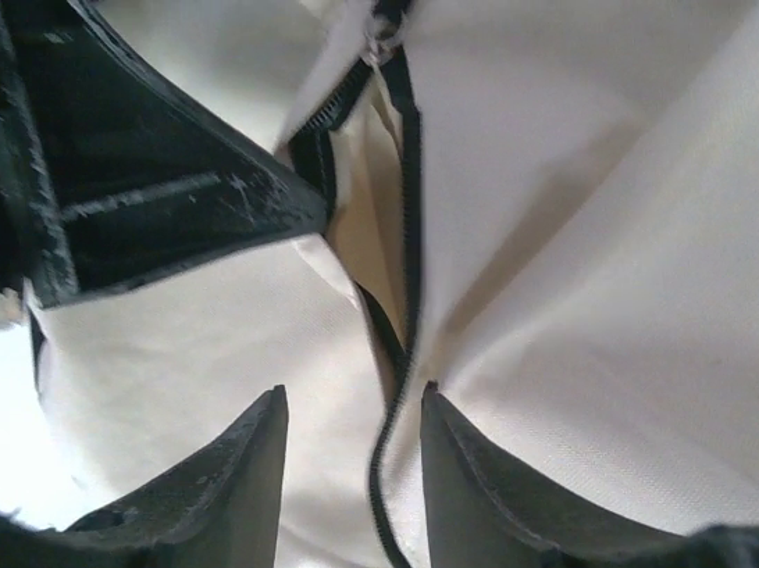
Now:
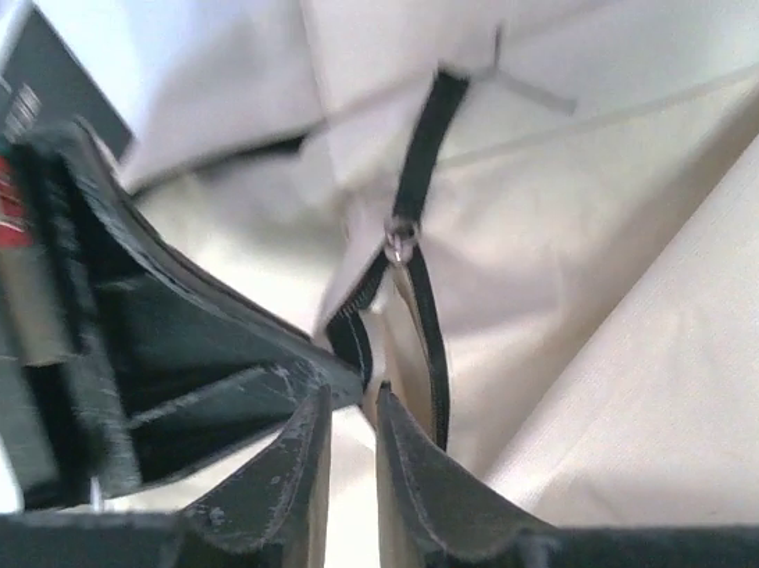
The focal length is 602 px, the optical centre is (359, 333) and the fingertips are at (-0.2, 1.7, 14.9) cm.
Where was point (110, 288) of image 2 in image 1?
[34, 38]
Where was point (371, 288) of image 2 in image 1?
[344, 106]
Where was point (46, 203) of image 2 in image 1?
out of view
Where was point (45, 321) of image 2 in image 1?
out of view
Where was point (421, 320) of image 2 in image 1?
[405, 142]
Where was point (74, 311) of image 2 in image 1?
out of view
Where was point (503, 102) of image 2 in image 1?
out of view
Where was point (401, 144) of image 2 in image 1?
out of view
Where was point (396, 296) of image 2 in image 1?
[373, 116]
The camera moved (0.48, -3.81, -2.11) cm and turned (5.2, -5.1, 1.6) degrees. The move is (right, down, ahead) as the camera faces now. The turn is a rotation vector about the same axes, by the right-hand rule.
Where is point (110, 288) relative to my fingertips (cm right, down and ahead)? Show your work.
Match in image 1: (34, 38)
Lens distortion: small
With the camera's turn undone = (34, 38) rotated by (-5.2, 5.1, -1.6) degrees = (104, 121)
Parallax in y = 121 − 288 = -167 px
Pixels from centre = 121 − 333 = -212 px
Depth = (focal length × move down − pixels from centre × move ahead) ÷ parallax = (602 × (-3.81) − (-212) × (-2.11)) ÷ (-167) = (-2293.62 − 447.32) ÷ (-167) = -2740.94 ÷ (-167) = 16.4 cm
Right of the camera = (x − centre x) × depth ÷ focal length = (110 − 359) × 16.4 ÷ 602 = -6.8 cm
Down from the camera = (y − centre y) × depth ÷ focal length = (288 − 333) × 16.4 ÷ 602 = -1.2 cm
From the fingertips = (right, down, depth) − fingertips = (-6.8, -1.2, 16.4) − (-0.2, 1.7, 14.9) = (-6.6, -2.9, 1.5) cm
Would the fingertips close on that exact spot? no
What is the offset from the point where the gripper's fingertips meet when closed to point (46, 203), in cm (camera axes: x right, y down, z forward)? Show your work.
Match in image 1: out of view, so can't triangulate
Depth by eye ≈ 13.7 cm
Right of the camera = (x − centre x) × depth ÷ focal length = (46 − 359) × 13.7 ÷ 602 = -7.1 cm
Down from the camera = (y − centre y) × depth ÷ focal length = (203 − 333) × 13.7 ÷ 602 = -3.0 cm
From the fingertips = (right, down, depth) − fingertips = (-7.1, -3.0, 13.7) − (-0.2, 1.7, 14.9) = (-6.9, -4.7, -1.2) cm
Would the fingertips close on that exact spot? no
